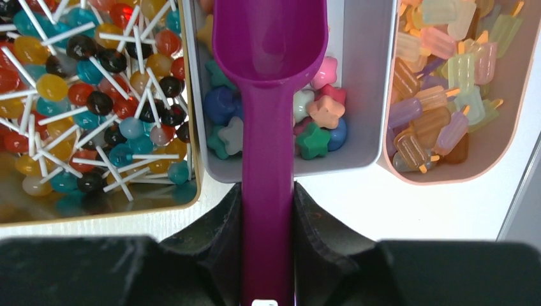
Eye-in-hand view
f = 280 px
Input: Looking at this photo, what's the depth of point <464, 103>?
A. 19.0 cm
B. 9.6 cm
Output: A
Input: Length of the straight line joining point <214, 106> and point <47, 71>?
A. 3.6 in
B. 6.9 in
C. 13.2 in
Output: A
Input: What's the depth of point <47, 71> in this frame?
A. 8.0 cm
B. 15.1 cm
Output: B
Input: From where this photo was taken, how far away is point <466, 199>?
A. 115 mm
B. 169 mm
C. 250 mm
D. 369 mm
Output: C
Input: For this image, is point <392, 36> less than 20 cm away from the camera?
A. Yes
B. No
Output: A
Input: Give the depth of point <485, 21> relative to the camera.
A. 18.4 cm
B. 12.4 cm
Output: A
